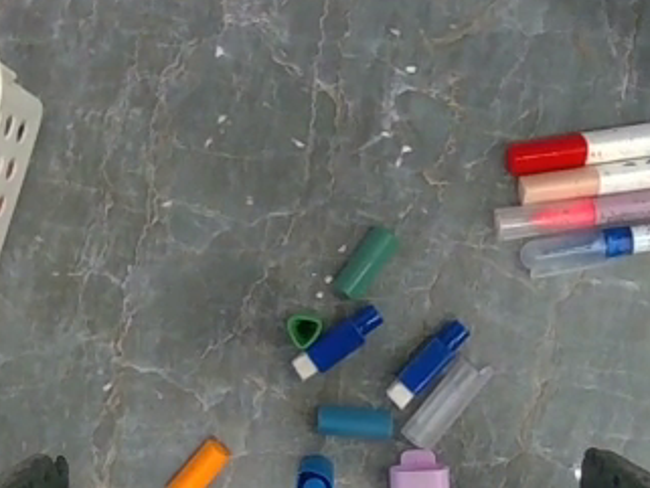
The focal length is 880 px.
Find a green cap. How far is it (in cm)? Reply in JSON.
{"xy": [373, 252], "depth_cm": 34.8}
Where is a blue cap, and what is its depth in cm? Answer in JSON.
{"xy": [314, 484], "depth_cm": 34.0}
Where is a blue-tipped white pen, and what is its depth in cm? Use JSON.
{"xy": [559, 256], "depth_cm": 35.0}
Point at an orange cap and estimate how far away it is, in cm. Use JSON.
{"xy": [207, 460], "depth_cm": 36.0}
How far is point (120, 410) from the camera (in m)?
0.367
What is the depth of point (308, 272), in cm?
35.9
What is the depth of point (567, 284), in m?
0.359
